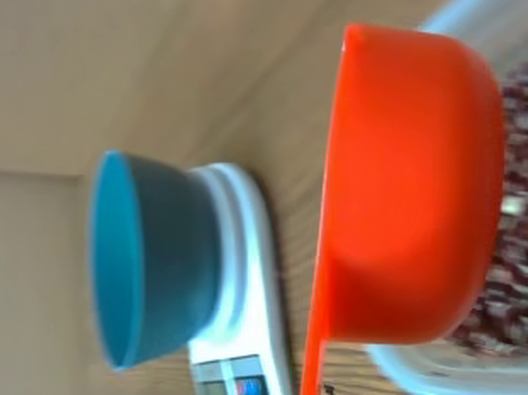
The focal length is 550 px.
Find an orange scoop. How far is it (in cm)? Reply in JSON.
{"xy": [415, 153], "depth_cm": 8.9}
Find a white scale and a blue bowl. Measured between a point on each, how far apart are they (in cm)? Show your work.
White scale: at (238, 346), depth ≈ 41.6 cm
Blue bowl: at (155, 251), depth ≈ 35.5 cm
Offset across the image ≈ 8.6 cm
Depth offset = 41.6 − 35.5 = 6.1 cm
Total distance = √(offset across the image² + depth offset²) = √(8.6² + 6.1²) = 10.5 cm
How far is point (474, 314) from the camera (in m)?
0.190
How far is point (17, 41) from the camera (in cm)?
63.2
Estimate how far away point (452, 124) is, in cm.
9.0
